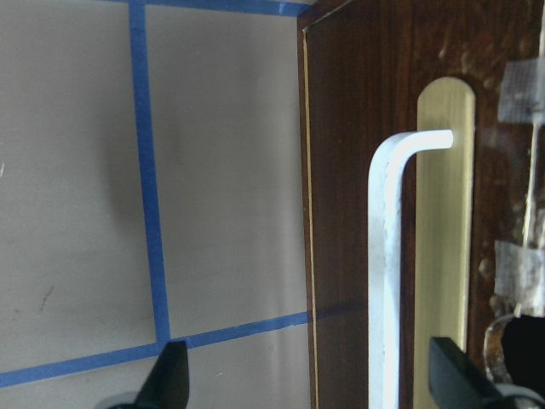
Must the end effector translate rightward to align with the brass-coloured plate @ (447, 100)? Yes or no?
Yes
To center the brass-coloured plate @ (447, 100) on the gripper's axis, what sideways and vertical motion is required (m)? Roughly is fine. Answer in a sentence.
The alignment correction needed for the brass-coloured plate @ (447, 100) in the tool frame is 0.06 m right and 0.10 m up.
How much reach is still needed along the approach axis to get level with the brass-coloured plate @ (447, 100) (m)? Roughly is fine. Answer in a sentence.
In the gripper's forward direction, the gap from the tips to the brass-coloured plate @ (447, 100) measures 0.01 m.
